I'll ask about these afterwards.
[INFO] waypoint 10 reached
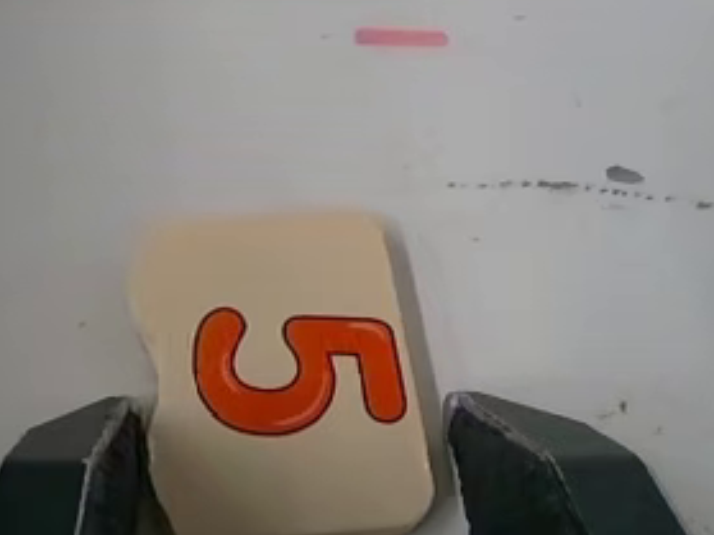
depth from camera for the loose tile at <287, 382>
Maybe 10.2 cm.
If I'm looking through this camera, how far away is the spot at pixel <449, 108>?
12.5 cm.
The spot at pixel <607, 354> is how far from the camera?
About 11.2 cm from the camera.
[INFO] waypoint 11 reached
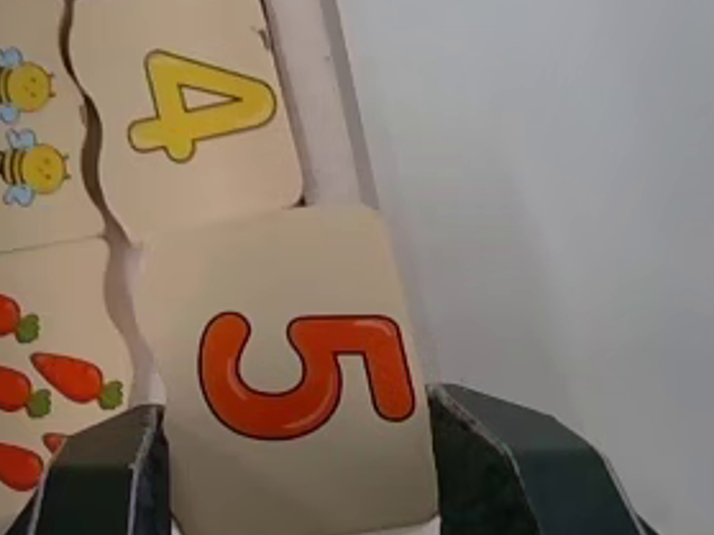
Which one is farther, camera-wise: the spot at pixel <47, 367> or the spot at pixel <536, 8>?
The spot at pixel <536, 8> is the more distant one.
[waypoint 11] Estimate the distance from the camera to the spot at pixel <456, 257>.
Estimated at 14.9 cm.
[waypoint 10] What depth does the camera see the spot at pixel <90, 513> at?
It's about 7.2 cm away.
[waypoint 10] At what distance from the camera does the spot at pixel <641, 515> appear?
Estimated at 7.4 cm.
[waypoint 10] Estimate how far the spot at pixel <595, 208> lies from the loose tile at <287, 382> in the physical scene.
4.3 cm or so.
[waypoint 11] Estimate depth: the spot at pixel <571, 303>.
15.2 cm from the camera.
